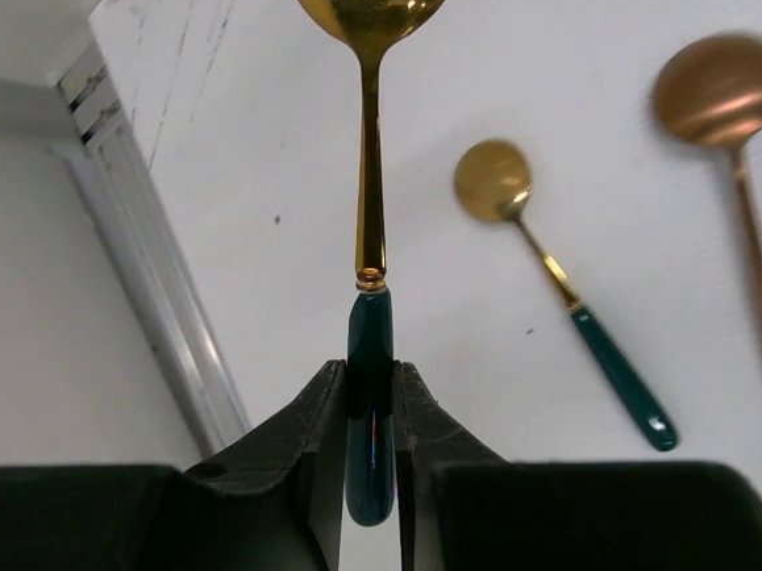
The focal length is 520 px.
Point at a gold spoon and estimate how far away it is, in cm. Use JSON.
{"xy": [720, 91], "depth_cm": 21.0}
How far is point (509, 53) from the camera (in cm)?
25.8
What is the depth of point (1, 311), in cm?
40.6
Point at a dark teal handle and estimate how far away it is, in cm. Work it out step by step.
Position in the image: (650, 417)
Opposite edges: (578, 309), (671, 449)
Apparent size = √((671 - 578)² + (449 - 309)²) = 168 px
True size ≈ 8.3 cm
Depth = focal length × true size / apparent size = 520 × 8.3 / 168 = 25.7 cm
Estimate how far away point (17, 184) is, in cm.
46.1
